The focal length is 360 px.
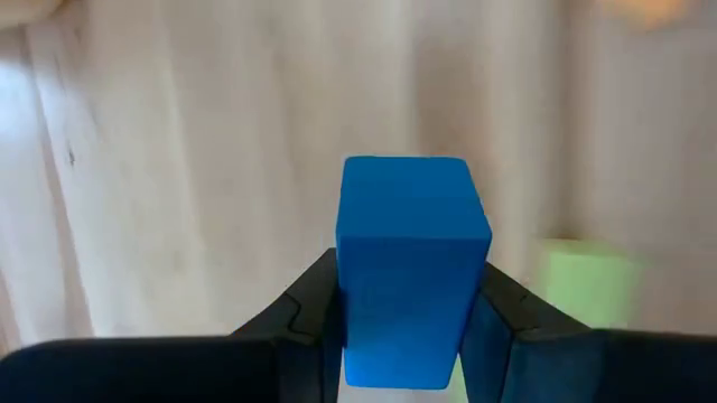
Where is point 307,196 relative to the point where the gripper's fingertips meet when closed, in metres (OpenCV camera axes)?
(-0.041, -0.024, 0.102)

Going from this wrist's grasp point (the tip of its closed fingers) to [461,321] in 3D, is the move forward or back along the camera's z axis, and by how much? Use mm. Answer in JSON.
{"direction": "back", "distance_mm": 28}

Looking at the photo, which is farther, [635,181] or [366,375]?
[635,181]

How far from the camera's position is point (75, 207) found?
0.756ft

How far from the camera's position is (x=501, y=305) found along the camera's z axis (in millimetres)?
71

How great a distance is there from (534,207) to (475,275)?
0.470 ft

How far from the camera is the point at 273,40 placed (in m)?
0.198

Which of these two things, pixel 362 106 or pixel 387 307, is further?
pixel 362 106

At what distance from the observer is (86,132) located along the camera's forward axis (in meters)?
0.220

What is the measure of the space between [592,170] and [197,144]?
221 mm

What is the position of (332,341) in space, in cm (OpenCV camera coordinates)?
(-0.6, 2.7, 7.2)

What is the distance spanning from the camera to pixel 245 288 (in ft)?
0.744

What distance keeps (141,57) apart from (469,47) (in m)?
0.184

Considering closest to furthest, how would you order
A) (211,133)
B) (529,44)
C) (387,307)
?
(387,307) → (529,44) → (211,133)

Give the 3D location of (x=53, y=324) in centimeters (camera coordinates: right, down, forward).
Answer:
(-21.3, 8.3, 24.8)

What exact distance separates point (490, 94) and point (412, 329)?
0.148 m

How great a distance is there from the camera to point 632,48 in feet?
0.586

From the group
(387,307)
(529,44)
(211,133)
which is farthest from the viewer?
(211,133)

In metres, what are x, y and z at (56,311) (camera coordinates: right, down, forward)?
(-0.209, 0.074, 0.246)

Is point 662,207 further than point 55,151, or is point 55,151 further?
point 55,151

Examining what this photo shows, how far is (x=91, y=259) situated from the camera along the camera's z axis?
236mm

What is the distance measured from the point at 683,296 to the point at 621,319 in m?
0.034

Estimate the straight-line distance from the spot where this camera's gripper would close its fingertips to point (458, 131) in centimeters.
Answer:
11.2

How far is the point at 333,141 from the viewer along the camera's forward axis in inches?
8.04

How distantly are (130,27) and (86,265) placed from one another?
0.504ft

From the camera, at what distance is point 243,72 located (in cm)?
20.3

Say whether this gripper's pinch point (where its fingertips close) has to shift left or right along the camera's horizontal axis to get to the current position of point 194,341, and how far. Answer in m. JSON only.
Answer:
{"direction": "left", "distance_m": 0.027}
